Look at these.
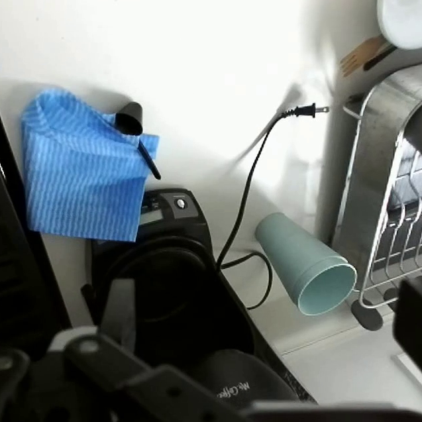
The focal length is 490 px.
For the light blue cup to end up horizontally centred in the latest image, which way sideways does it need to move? left
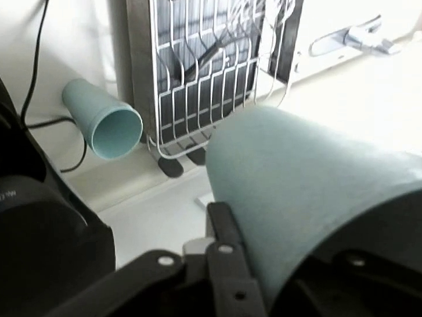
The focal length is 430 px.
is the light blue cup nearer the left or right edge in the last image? left
